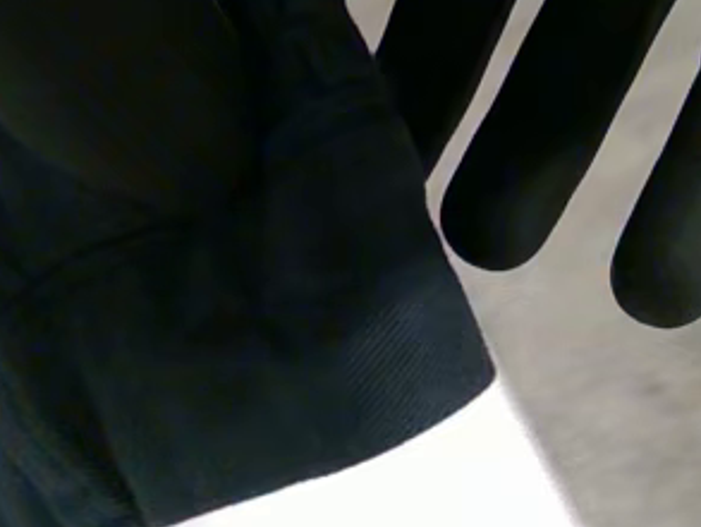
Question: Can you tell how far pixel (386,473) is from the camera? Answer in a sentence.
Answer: Pixel (386,473) sits 22.3 inches from the camera.

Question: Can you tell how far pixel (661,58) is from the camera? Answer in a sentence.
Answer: Pixel (661,58) sits 26.2 inches from the camera.

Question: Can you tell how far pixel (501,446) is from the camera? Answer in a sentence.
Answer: Pixel (501,446) sits 27.8 inches from the camera.

